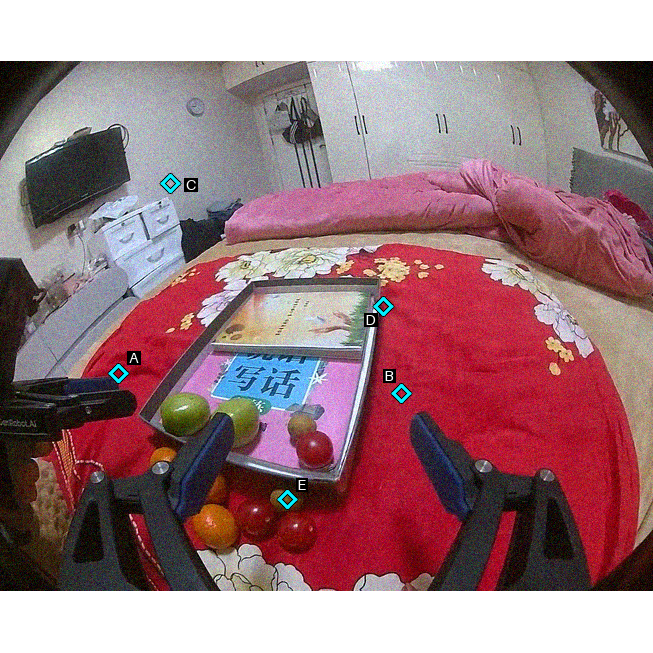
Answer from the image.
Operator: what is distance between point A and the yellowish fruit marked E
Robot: Straight-line distance, point A to the yellowish fruit marked E: 0.391 meters.
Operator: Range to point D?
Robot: Seen from the camera, point D lies at a depth of 0.347 meters.
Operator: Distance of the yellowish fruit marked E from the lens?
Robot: The camera sees the yellowish fruit marked E at a depth of 0.156 meters.
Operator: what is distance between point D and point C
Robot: Going straight from point D to point C covers 2.252 meters.
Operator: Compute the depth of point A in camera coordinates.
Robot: The distance between the lens and point A is 0.336 meters.
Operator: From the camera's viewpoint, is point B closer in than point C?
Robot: Yes
